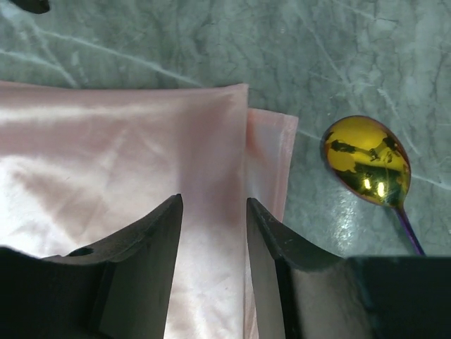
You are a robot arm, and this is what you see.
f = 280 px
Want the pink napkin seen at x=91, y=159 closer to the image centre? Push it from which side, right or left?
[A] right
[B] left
[B] left
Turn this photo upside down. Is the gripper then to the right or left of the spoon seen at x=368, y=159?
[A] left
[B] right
[B] right
